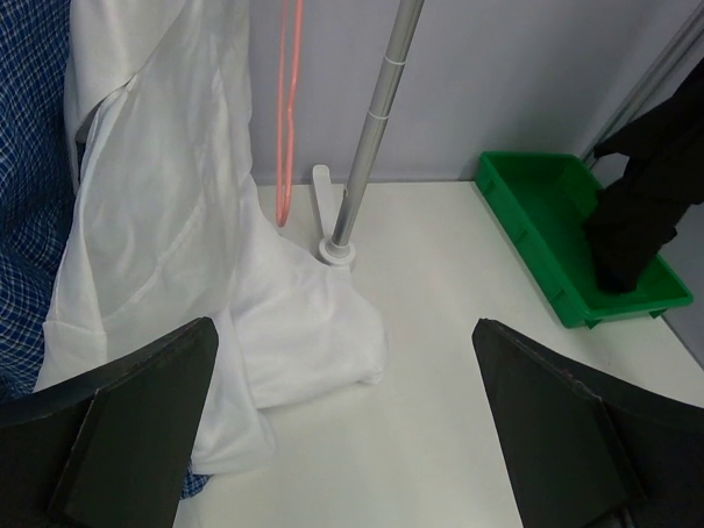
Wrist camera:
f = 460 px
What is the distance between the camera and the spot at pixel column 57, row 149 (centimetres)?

27.4

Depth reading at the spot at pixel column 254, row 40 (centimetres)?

57.8

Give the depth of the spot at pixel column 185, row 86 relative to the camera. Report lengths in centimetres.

30.0

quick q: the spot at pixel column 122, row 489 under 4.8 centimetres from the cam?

no

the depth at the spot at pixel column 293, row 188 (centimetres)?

75.5

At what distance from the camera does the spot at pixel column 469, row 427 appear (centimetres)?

55.5

